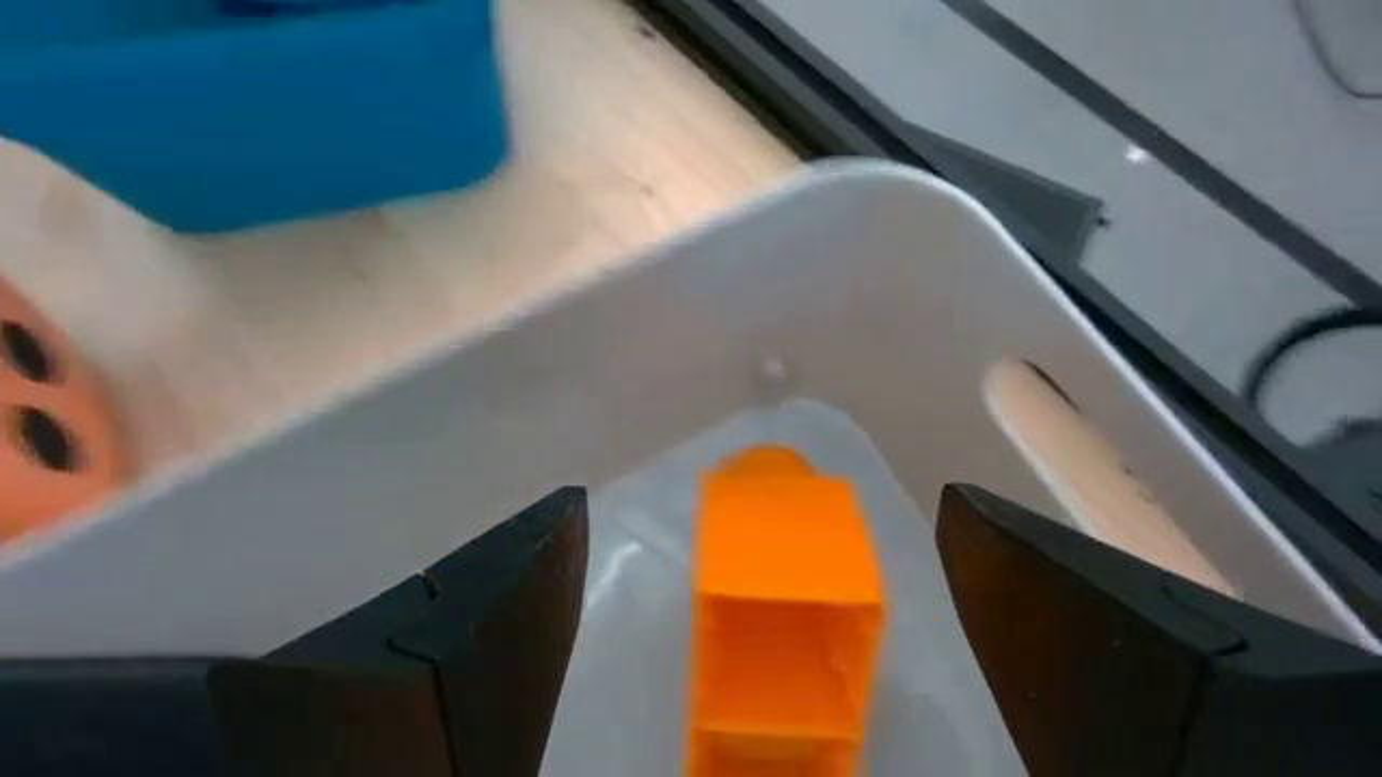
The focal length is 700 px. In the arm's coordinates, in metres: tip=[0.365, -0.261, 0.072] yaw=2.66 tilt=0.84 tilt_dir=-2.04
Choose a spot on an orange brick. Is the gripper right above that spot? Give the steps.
Orange brick: pixel (789, 573)
Where the gripper would land: (756, 533)
Offset right in the image: about 0.005 m
Offset up in the image: about -0.008 m
Image right, in the arm's axes = (cos(yaw), sin(yaw)) = (cos(2.66), sin(2.66)) = (-0.886, 0.463)
Image up, in the arm's axes = (-sin(yaw), cos(yaw)) = (-0.463, -0.886)
Move = offset right * image right + offset up * image up = 0.005 * (-0.886, 0.463) + (-0.008) * (-0.463, -0.886) = (-0.001, 0.009) m
Goal = tip + move = (0.365, -0.261) + (-0.001, 0.009) = (0.364, -0.252) m
Distance to move = sqrt((-0.001)^2 + 0.009^2) = 0.009 m
Lined up (within 0.02 m)? 0.009 < 0.02, so yes
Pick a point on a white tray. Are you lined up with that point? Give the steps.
White tray: pixel (866, 238)
Where the gripper would land: (756, 533)
Offset right in the image: about 0.021 m
Offset up in the image: about 0.049 m
Image right, in the arm's axes = (cos(yaw), sin(yaw)) = (cos(2.66), sin(2.66)) = (-0.886, 0.463)
Image up, in the arm's axes = (-sin(yaw), cos(yaw)) = (-0.463, -0.886)
Move = offset right * image right + offset up * image up = 0.021 * (-0.886, 0.463) + 0.049 * (-0.463, -0.886) = (-0.041, -0.034) m
Goal = tip + move = (0.365, -0.261) + (-0.041, -0.034) = (0.324, -0.295) m
Distance to move = sqrt((-0.041)^2 + (-0.034)^2) = 0.053 m
Lined up (within 0.02 m)? 0.053 >= 0.02, so no
